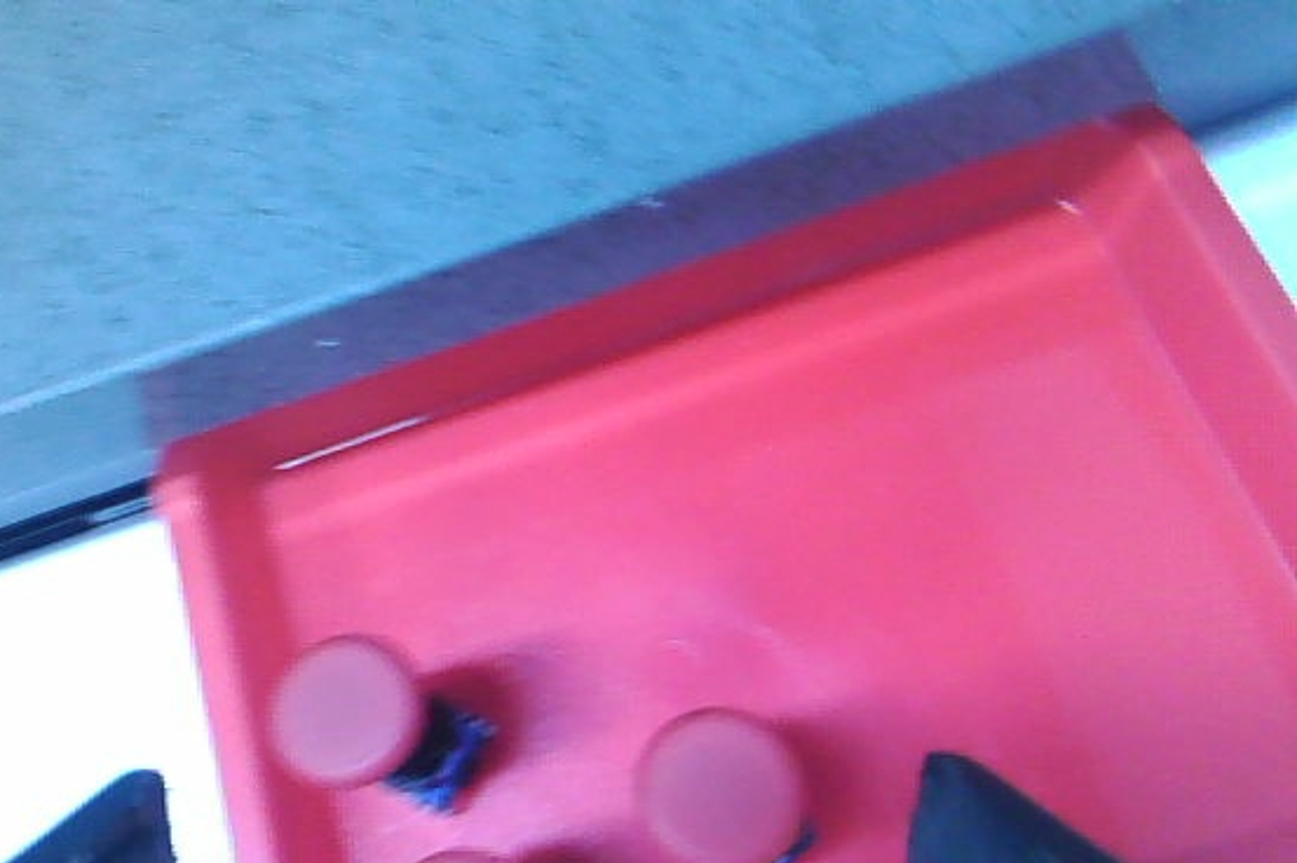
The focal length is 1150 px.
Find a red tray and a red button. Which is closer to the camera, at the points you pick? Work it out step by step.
Red tray: at (925, 470), depth ~ 35.4 cm
Red button: at (350, 704), depth ~ 28.1 cm
Comparison: 28.1 < 35.4
Closer: red button
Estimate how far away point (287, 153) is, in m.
0.313
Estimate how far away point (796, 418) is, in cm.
36.6
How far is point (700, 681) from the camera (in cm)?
34.5
